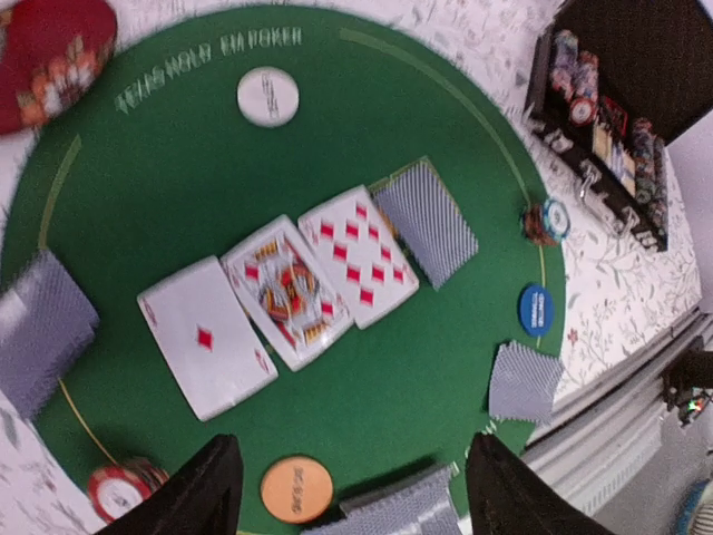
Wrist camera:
Q: Is the point at x=312, y=96 more distant from the camera than 20 cm? Answer yes or no.
A: Yes
Q: In the actual world, the point at x=371, y=28 is how far from the orange button at x=296, y=487? I need it in centimetres. Reply in plain English.
A: That's roughly 39 cm.
Q: Between the point at x=352, y=309 and the point at x=646, y=340, which is at greater depth? Reply in plain English.
A: The point at x=646, y=340, I'd say.
Q: State how much farther from the camera the point at x=371, y=28 is than the point at x=331, y=514. I need it in centimetres. Reply in plain English.
A: Something like 9 cm.
Q: How far back from the lens is the orange button at x=296, y=487? I need it in centimetres. Reply in plain English.
A: I'd estimate 22 cm.
Q: What's the depth of the point at x=205, y=315 in this frame? I need it in centimetres. Reply in plain English.
A: Looks like 22 cm.
Q: Tell me the distance between the point at x=646, y=340 and the point at x=205, y=315. I need it in centimetres. Reply in plain English.
A: About 53 cm.
